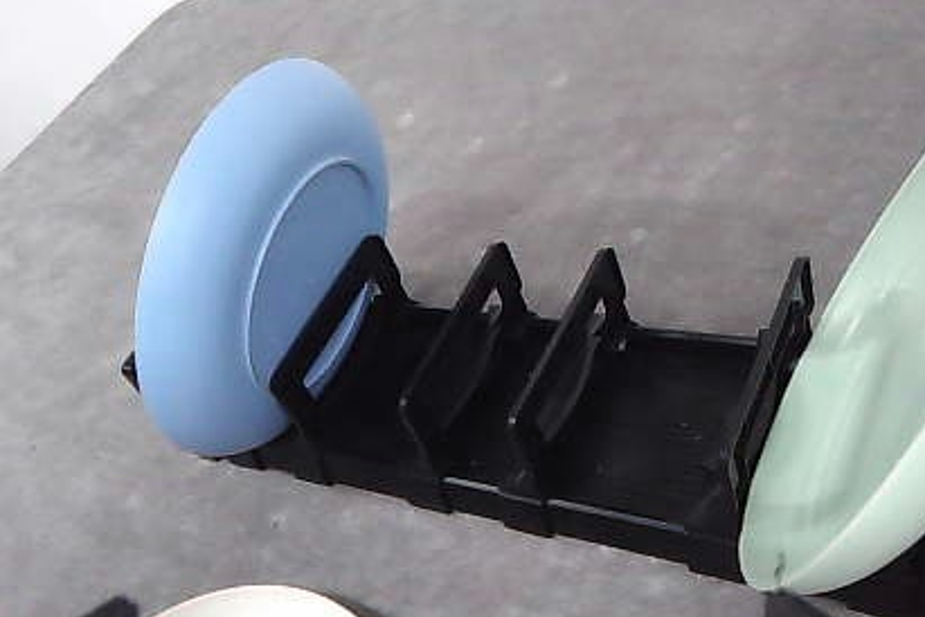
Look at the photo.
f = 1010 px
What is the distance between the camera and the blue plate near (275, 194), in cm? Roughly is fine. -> 44 cm
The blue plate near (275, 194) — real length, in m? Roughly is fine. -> 0.18 m
